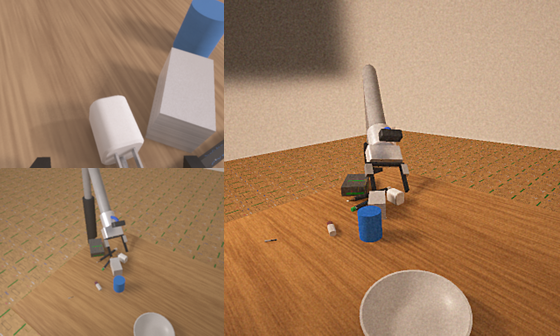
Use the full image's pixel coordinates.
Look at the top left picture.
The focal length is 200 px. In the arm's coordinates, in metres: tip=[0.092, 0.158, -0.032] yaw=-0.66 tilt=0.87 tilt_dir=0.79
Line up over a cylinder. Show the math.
Cylinder: at (203, 26)
Where the gripper would land if it went straight down: (117, 165)
Error right in the image ≈ 0.084 m
Error up in the image ≈ 0.131 m
Image right, in the arm's axes = (cos(yaw), sin(yaw)) = (cos(-0.66), sin(-0.66)) = (0.790, -0.613)
Image up, in the arm's axes = (-sin(yaw), cos(yaw)) = (0.613, 0.790)
Move = error right · image right + error up · image up = 0.084 · (0.790, -0.613) + 0.131 · (0.613, 0.790) = (0.147, 0.052) m
Goal = tip + move = (0.092, 0.158) + (0.147, 0.052) = (0.239, 0.210) m
Distance to move = √(0.147² + 0.052²) = 0.156 m
Lined up to begin with (within 0.02 m)? 0.156 ≥ 0.02, so no
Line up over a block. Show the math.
Block: at (183, 102)
Where the gripper would land if it went straight down: (117, 165)
Error right in the image ≈ 0.045 m
Error up in the image ≈ 0.040 m
Image right, in the arm's axes = (cos(yaw), sin(yaw)) = (cos(-0.66), sin(-0.66)) = (0.790, -0.613)
Image up, in the arm's axes = (-sin(yaw), cos(yaw)) = (0.613, 0.790)
Move = error right · image right + error up · image up = 0.045 · (0.790, -0.613) + 0.040 · (0.613, 0.790) = (0.060, 0.004) m
Goal = tip + move = (0.092, 0.158) + (0.060, 0.004) = (0.152, 0.162) m
Distance to move = √(0.060² + 0.004²) = 0.060 m
Lined up to begin with (within 0.02 m)? 0.060 ≥ 0.02, so no
